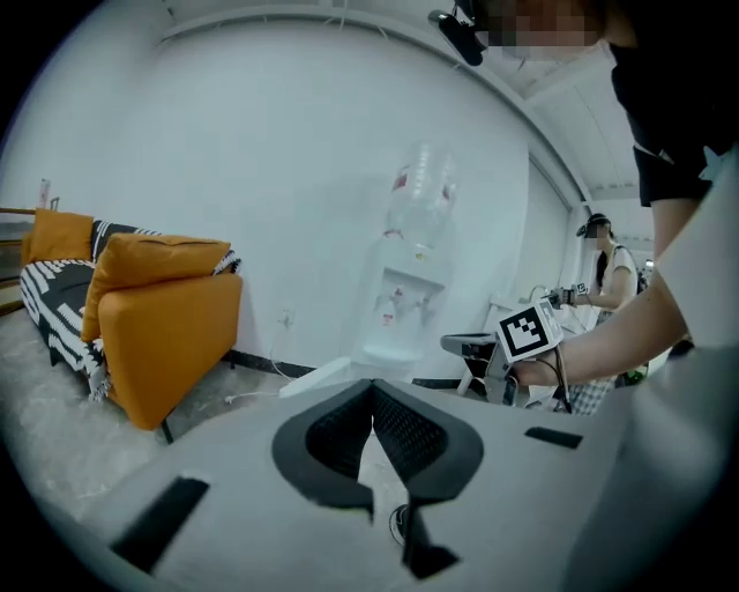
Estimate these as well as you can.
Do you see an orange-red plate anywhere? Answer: no
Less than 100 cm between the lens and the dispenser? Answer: yes
